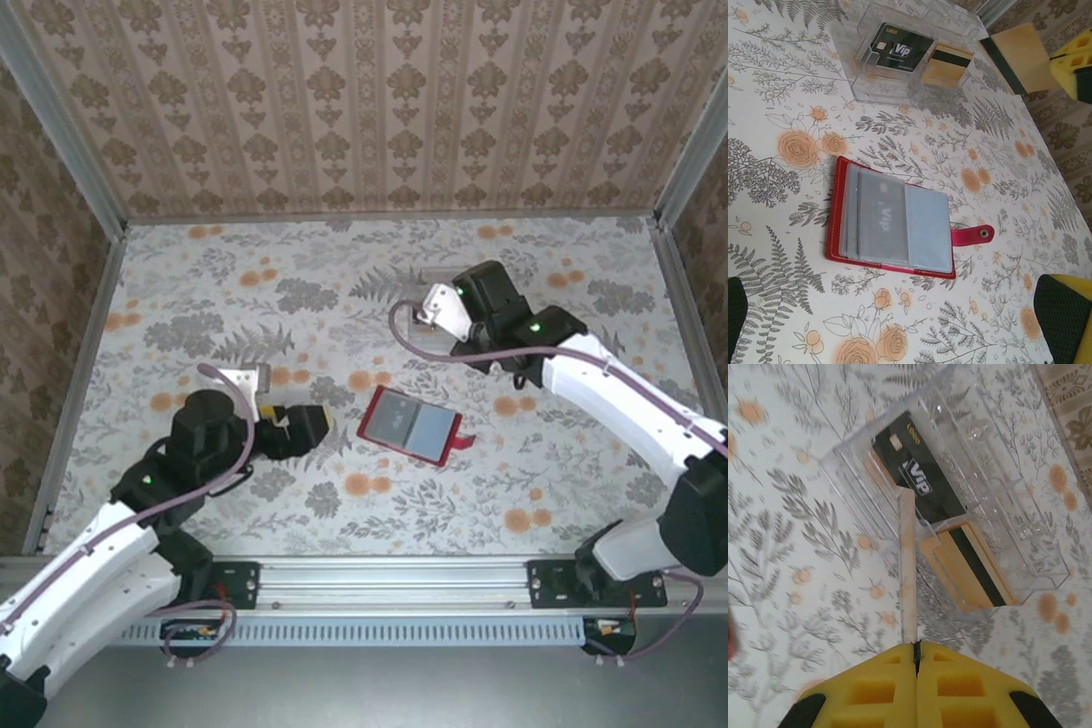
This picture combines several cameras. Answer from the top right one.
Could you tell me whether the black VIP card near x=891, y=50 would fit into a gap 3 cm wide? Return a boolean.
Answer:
False
